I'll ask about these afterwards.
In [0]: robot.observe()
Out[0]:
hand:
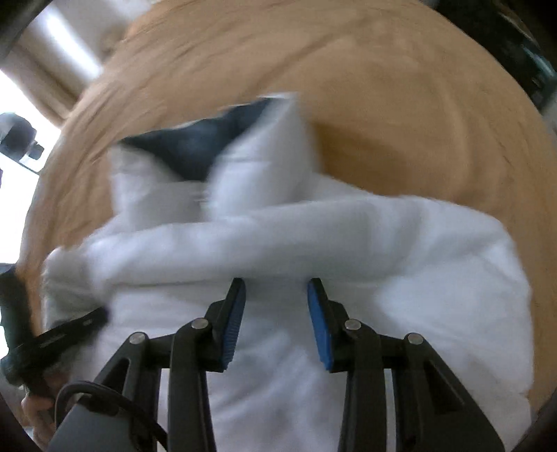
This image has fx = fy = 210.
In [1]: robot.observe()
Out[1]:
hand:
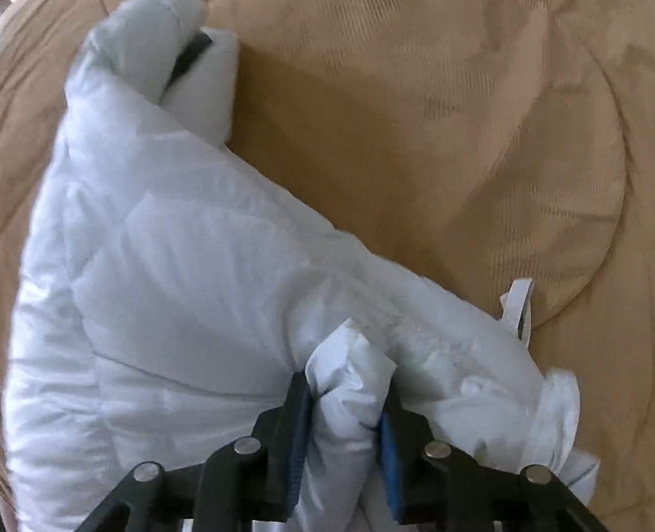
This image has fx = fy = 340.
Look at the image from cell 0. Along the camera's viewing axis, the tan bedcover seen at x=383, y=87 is 148mm out.
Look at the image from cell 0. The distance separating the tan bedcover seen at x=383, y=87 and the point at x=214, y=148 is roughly 162mm.
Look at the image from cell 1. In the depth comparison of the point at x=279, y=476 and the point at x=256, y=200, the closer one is the point at x=279, y=476.
